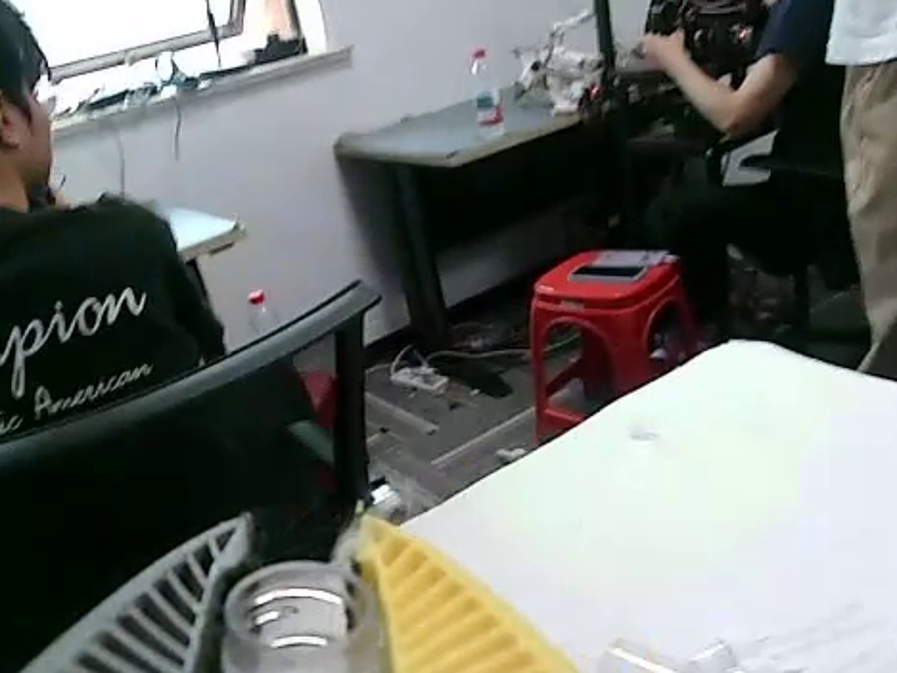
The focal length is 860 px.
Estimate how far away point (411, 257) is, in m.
2.431
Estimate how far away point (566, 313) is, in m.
1.847
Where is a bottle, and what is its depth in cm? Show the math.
Location: (489, 116)
Edges: (483, 48), (491, 136)
Apparent span = sqrt((491 - 483)**2 + (136 - 48)**2) = 88 px
Actual span ~ 21.7 cm
Distance from the camera = focal length * actual span / apparent span = 860 * 21.7 / 88 = 212.1 cm
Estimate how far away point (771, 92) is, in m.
1.585
